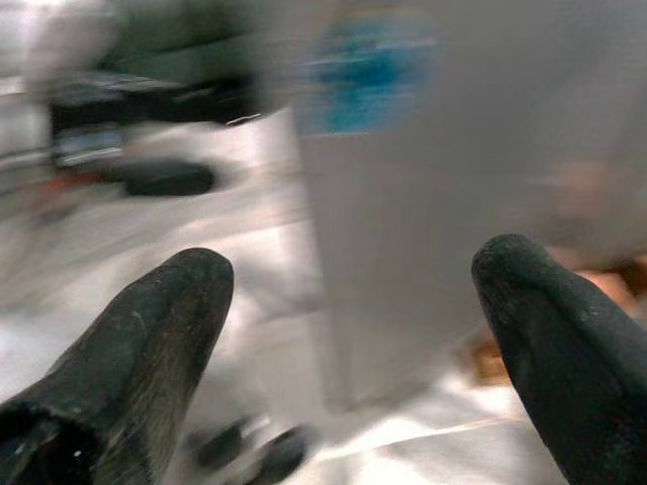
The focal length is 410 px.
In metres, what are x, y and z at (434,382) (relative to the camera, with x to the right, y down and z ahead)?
(0.241, 0.302, 0.834)

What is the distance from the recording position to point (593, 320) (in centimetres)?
6.3

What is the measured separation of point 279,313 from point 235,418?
24.6 centimetres

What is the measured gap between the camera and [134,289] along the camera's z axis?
74 millimetres

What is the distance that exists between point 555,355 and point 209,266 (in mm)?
70

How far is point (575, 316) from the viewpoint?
65 millimetres

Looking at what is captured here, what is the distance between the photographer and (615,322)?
2.47 inches

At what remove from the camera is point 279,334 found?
0.93 m

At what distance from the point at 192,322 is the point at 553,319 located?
2.58 inches

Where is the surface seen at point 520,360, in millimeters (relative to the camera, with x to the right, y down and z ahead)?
(41, 25, 81)

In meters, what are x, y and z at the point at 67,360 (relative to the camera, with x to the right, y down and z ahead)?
(-0.036, 0.018, 0.058)

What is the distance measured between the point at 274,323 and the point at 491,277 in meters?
0.89

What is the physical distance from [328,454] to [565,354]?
817mm

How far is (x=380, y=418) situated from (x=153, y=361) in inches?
32.86

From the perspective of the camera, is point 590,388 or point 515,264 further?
point 515,264

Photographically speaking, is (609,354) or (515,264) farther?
(515,264)

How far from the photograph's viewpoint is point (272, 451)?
0.78 metres

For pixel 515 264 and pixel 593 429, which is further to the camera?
pixel 515 264

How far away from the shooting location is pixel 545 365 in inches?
2.85

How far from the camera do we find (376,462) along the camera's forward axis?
0.76m

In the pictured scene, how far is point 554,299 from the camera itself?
70 mm
